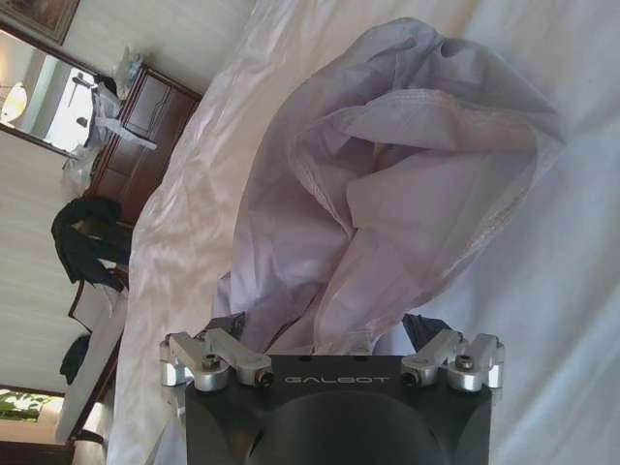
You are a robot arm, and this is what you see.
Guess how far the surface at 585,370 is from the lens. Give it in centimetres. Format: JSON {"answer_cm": 16.0}
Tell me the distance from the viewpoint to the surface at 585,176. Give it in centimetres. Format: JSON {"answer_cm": 18.2}
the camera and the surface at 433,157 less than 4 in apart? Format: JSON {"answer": false}
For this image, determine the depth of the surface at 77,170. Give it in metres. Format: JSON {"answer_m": 2.699}
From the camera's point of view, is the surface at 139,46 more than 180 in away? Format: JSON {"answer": false}
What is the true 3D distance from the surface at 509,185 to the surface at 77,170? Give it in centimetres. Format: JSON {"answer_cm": 309.0}
